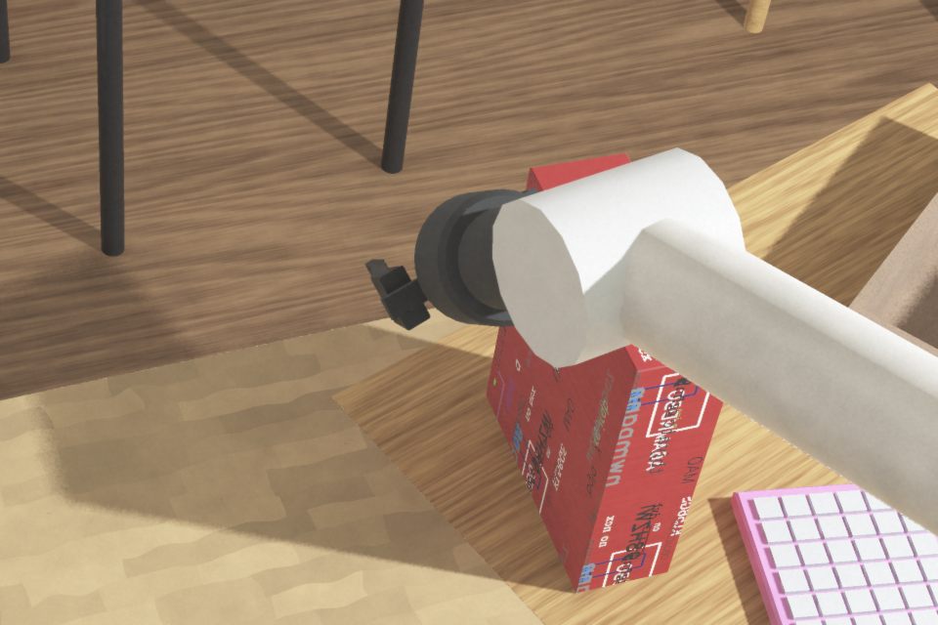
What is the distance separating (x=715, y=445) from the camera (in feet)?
4.35

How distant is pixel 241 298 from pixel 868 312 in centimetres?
116.2

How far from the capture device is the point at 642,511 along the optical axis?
1.19 m

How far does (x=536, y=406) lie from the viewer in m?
1.24

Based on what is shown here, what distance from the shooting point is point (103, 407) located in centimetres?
128.5

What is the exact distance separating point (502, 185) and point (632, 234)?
182.0 centimetres

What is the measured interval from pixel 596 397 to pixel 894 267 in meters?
0.32

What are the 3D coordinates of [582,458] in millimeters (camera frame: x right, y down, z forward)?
(67, 87, 1178)

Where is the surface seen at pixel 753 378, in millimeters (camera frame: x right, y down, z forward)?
(98, 23, 681)

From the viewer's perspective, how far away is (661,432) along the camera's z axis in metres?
1.13

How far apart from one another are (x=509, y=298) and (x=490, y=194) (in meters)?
0.12

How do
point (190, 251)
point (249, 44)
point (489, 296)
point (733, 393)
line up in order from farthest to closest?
point (249, 44) > point (190, 251) > point (489, 296) > point (733, 393)

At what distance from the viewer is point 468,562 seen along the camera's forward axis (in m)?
1.24

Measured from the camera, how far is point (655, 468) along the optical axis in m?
1.16

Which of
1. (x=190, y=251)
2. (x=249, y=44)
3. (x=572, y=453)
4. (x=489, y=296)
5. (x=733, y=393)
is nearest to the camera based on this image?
(x=733, y=393)

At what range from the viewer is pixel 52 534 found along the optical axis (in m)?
1.21

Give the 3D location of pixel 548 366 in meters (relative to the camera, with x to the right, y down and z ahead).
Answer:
(0.048, 0.033, 1.207)

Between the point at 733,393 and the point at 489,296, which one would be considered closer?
the point at 733,393

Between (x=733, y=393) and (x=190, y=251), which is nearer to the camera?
(x=733, y=393)

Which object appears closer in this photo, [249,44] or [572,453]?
[572,453]

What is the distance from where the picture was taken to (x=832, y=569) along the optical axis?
4.096ft

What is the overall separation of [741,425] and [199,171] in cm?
128.9

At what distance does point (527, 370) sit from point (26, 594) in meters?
0.33
